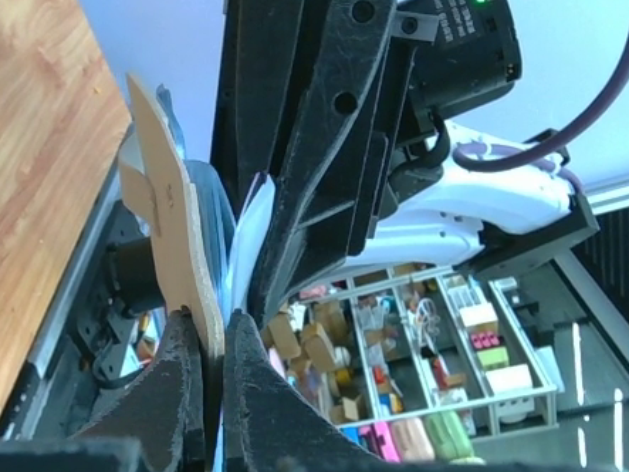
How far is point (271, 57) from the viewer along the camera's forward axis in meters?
0.213

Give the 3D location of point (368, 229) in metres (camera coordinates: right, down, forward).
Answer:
(0.020, -0.002, 0.250)

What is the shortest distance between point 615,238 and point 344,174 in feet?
16.350

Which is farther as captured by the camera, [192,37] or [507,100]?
[507,100]

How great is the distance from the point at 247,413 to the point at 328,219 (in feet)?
0.523

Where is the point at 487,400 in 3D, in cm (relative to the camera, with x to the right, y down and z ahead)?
(116.2, 112.4, 438.0)

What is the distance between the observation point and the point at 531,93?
31.18 inches

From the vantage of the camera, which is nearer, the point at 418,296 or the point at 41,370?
the point at 41,370

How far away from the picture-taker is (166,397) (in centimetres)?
8.9

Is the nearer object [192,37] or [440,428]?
[192,37]

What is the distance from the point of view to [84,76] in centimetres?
59.2

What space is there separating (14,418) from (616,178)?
0.795 metres

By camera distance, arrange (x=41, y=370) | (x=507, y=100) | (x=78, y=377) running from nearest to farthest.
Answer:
(x=41, y=370), (x=78, y=377), (x=507, y=100)

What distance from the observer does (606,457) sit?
173.76 inches

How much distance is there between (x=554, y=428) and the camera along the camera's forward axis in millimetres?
4552

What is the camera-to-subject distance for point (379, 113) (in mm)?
251

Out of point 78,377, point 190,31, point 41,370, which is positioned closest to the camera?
point 41,370

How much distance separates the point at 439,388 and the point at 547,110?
3.978 meters

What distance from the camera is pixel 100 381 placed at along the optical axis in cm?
43.2

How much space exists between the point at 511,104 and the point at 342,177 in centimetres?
62.3

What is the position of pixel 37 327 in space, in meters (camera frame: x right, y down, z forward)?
(-0.183, 0.061, 0.383)

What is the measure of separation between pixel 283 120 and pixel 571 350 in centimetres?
498.2

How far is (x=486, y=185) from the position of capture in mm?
463
